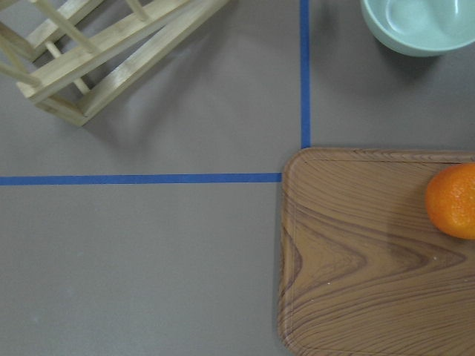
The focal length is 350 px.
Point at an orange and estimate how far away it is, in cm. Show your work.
Location: (450, 189)
Opposite edges: (450, 167), (450, 234)
Size in the image = 234 - 167 = 67 px
Real size ≈ 6.2 cm
Depth = focal length * real size / size in the image = 350 * 6.2 / 67 = 32.4 cm
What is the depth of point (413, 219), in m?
0.342
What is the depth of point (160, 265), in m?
0.374
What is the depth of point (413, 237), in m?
0.340
